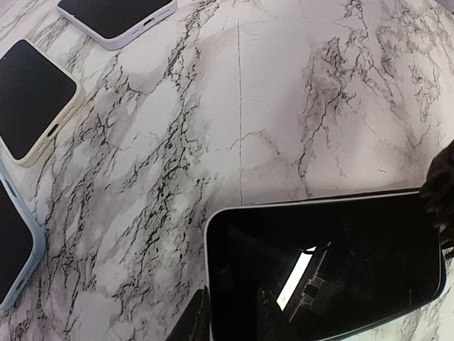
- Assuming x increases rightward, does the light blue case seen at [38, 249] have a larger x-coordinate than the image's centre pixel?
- No
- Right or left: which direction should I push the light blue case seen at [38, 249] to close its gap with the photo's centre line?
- Right
